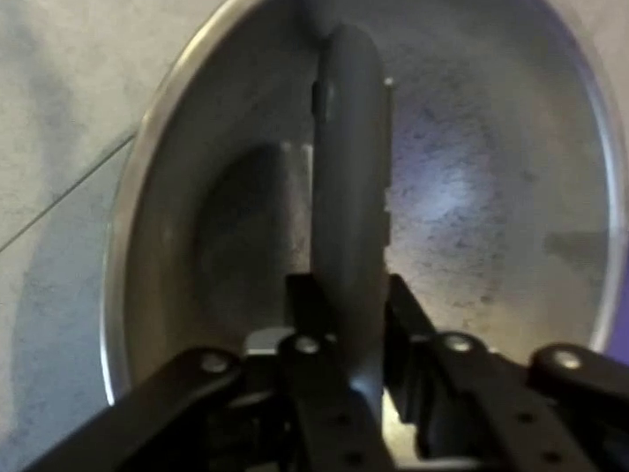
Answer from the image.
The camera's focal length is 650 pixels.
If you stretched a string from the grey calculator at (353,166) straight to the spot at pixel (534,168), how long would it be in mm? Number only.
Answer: 102
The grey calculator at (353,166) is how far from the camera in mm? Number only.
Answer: 153
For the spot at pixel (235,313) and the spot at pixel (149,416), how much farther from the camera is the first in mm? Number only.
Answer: 129
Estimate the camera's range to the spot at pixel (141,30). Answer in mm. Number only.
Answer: 214
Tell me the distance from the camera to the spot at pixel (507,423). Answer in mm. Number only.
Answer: 100
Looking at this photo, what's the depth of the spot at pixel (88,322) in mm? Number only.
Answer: 218
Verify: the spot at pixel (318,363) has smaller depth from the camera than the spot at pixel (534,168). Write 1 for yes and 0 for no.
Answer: 1
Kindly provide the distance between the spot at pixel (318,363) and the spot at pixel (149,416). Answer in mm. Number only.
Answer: 34
